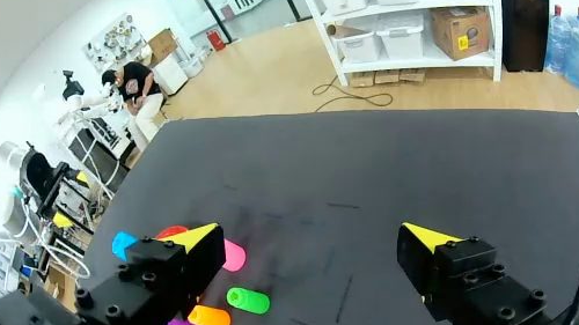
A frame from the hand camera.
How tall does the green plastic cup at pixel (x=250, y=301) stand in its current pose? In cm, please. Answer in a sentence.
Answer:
It's 5.7 cm tall.
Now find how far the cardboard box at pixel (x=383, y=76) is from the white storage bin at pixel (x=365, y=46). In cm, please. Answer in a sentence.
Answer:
The distance is about 23.8 cm.
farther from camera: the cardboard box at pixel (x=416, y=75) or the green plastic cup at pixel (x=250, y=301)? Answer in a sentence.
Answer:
The cardboard box is the farther one.
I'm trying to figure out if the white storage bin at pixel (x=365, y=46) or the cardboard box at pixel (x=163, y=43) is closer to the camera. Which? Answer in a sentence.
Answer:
The white storage bin is the nearer one.
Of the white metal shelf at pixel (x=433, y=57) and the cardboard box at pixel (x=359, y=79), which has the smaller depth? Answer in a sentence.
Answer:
The white metal shelf is nearer the lens.
